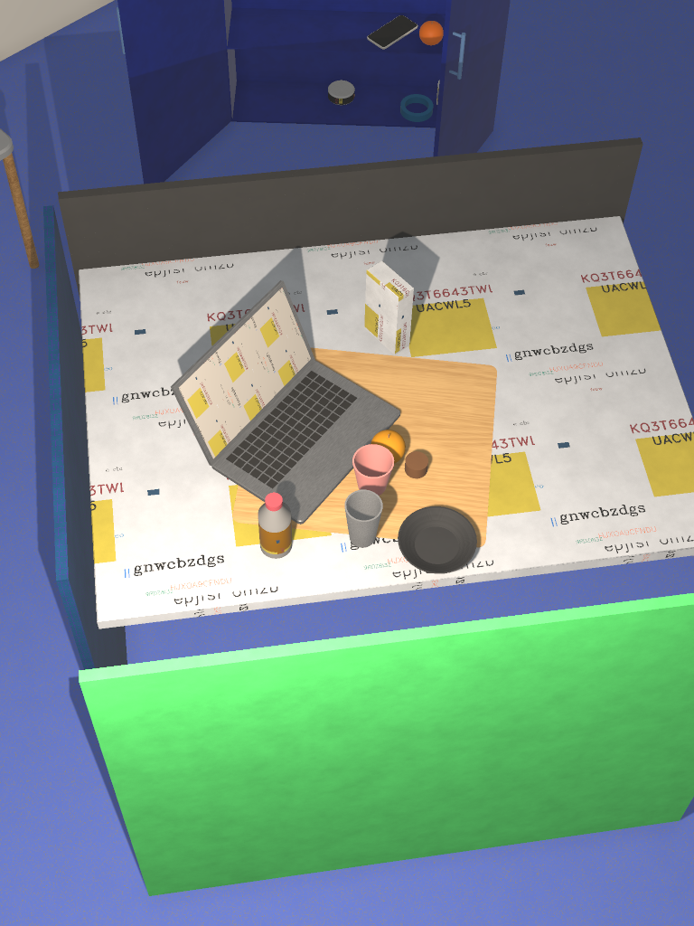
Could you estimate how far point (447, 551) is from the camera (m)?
2.50 metres
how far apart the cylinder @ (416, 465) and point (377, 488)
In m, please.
0.09 metres
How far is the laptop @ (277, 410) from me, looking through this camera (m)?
2.66 metres
